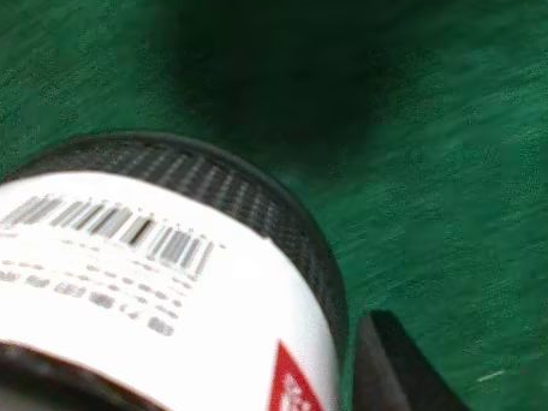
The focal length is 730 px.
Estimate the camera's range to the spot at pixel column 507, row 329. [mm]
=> Roughly 226 millimetres
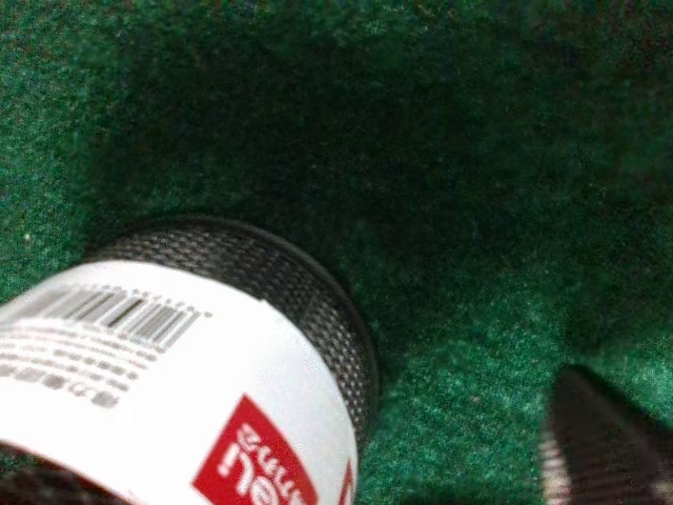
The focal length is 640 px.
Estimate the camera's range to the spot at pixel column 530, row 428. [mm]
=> Roughly 153 millimetres
